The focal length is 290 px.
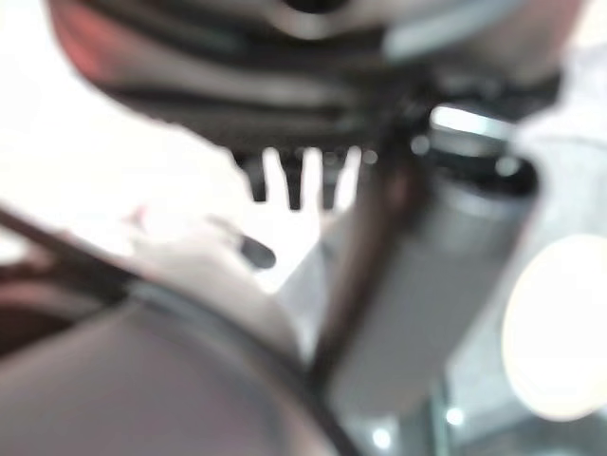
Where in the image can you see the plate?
[561, 323]

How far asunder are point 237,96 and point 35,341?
105mm

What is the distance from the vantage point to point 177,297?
7.9 centimetres

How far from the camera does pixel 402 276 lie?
5.5 centimetres

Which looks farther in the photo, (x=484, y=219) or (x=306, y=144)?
(x=306, y=144)

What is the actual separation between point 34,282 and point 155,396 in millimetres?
63

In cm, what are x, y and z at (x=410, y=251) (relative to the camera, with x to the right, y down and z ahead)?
(1.7, 0.2, 5.2)

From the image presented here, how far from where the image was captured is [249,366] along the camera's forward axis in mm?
73

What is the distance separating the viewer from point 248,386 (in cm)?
7.1

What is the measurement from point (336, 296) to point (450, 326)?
27mm

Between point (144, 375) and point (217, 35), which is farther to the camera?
point (144, 375)

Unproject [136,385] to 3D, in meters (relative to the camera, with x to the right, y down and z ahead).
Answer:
(-0.051, 0.041, 0.079)

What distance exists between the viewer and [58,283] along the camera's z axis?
0.326 ft

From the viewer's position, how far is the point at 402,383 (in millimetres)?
78

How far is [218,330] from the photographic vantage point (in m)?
0.076

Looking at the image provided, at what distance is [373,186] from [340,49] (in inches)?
1.00

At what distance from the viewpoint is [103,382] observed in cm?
8.0
